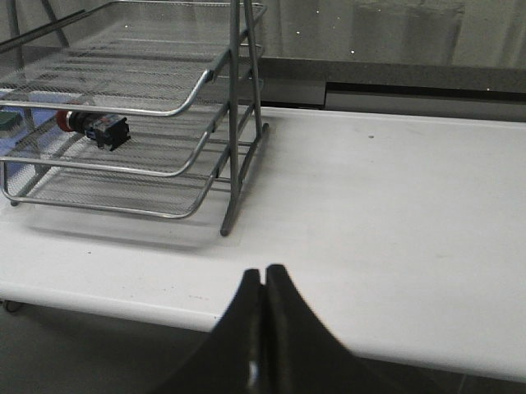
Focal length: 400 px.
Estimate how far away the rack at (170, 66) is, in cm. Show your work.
Physical size ≈ 31.5 cm
Edge pixels: (24, 117), (260, 117)
Apparent size = 260 - 24 = 236 px
Depth = focal length · physical size / apparent size = 400 · 31.5 / 236 = 53.4 cm
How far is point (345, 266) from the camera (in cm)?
43.8
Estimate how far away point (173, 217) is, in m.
0.438
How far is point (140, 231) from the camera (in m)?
0.487
